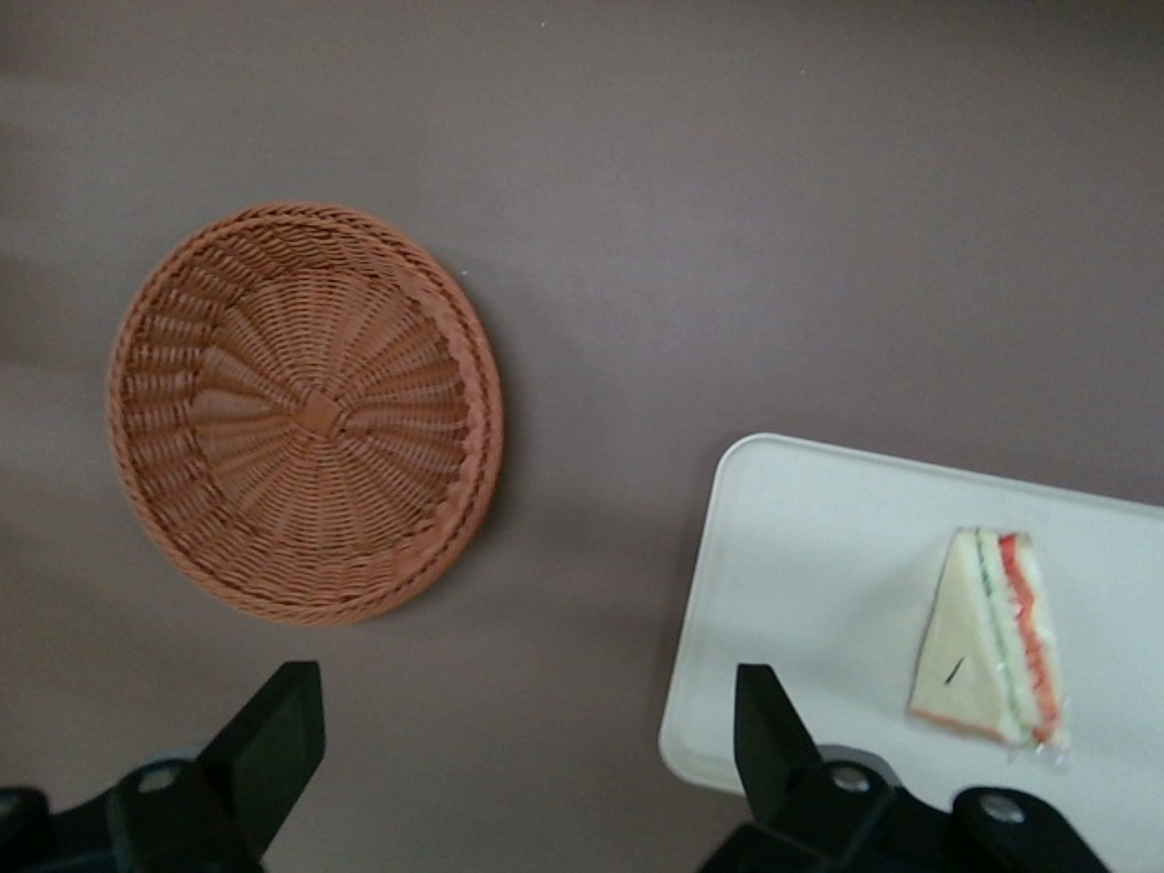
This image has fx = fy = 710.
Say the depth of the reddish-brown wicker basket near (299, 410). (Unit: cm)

Close to 52.9 centimeters.

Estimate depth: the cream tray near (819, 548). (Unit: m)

Looks like 0.506 meters.

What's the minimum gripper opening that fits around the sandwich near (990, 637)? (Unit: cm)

Best guess: 8.5 centimeters.

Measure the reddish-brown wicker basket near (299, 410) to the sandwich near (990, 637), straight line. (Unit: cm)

Straight line: 52.8 centimeters.

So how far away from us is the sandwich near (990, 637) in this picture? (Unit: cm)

49.6 centimeters from the camera.

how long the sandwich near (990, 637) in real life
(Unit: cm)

Somewhere around 14.9 centimeters.

